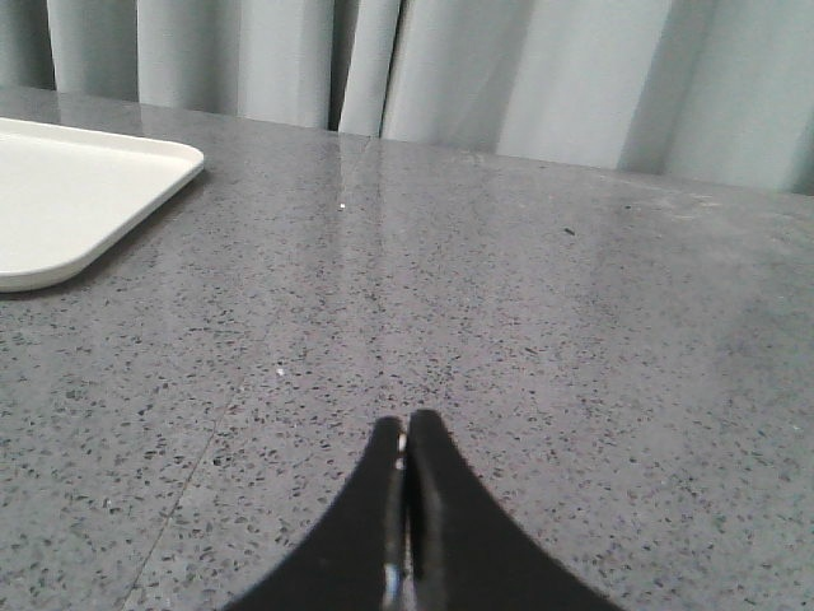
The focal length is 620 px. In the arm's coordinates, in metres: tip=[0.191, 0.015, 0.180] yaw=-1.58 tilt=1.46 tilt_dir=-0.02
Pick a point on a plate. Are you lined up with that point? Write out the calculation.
Plate: at (76, 205)
Spot straight below the gripper: below the image
Gap right in the image ≈ -0.195 m
Gap up in the image ≈ 0.267 m
Image right, in the arm's axes = (cos(yaw), sin(yaw)) = (cos(-1.58), sin(-1.58)) = (-0.009, -1.000)
Image up, in the arm's axes = (-sin(yaw), cos(yaw)) = (1.000, -0.009)
Move = gap right × image right + gap up × image up = -0.195 × (-0.009, -1.000) + 0.267 × (1.000, -0.009) = (0.269, 0.193) m
New position = tip + move = (0.191, 0.015) + (0.269, 0.193) = (0.460, 0.208) m
Length of the move = √(0.269² + 0.193²) = 0.331 m
Lined up (within 0.02 m)? 0.331 ≥ 0.02, so no
